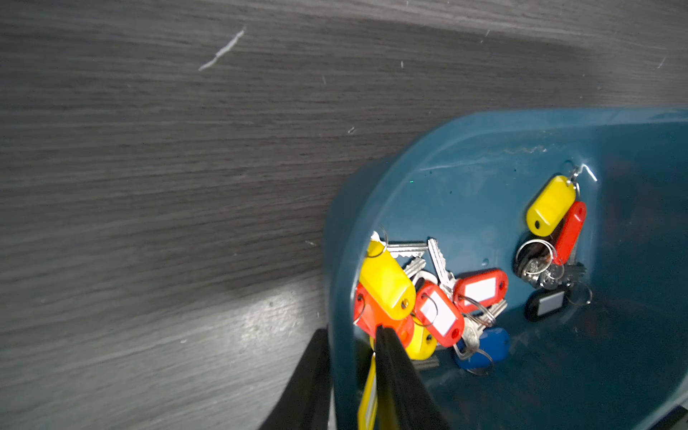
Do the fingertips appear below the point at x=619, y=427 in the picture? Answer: No
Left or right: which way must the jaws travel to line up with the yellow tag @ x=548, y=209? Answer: Right
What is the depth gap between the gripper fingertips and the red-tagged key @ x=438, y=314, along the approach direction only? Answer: 31 mm
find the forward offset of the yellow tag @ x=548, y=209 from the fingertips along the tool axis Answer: 76 mm
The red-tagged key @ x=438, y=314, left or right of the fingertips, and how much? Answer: 50 mm to the right
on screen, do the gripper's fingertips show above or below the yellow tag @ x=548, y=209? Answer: Below
